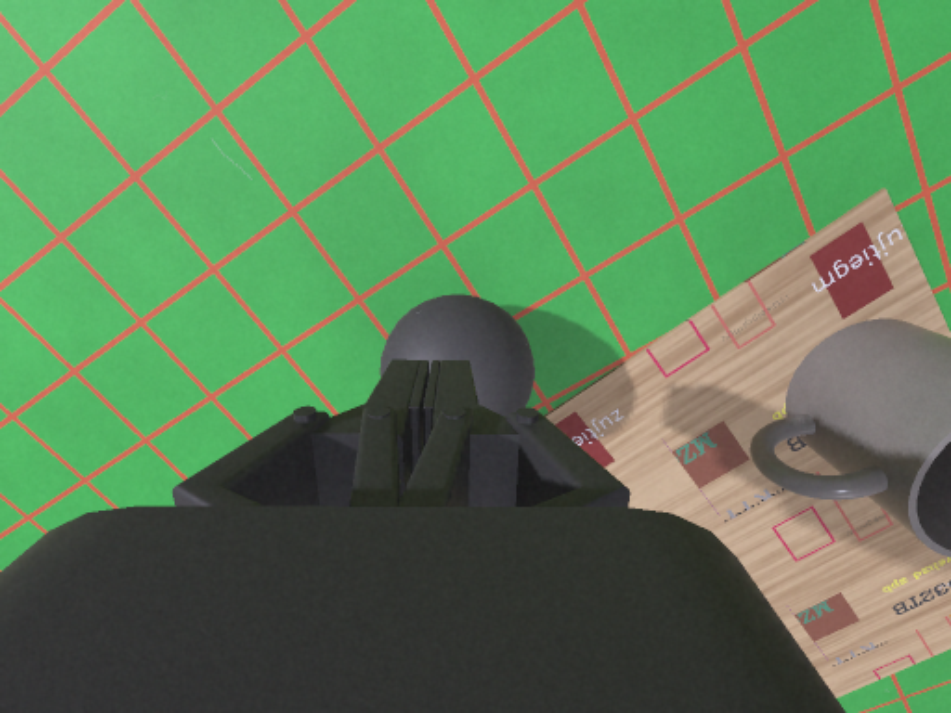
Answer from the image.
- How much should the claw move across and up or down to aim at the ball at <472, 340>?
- right: 12 millimeters / up: 1 millimeter
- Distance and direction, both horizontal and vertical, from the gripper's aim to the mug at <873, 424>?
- right: 176 millimeters / down: 36 millimeters
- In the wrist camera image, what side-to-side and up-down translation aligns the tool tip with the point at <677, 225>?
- right: 107 millimeters / up: 37 millimeters
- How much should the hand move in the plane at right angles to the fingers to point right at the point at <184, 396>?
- left: 138 millimeters / down: 49 millimeters
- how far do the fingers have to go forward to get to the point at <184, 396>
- approx. 104 millimeters
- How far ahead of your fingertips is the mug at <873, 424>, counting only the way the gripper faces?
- approx. 45 millimeters
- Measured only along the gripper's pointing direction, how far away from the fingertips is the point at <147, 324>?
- approx. 104 millimeters
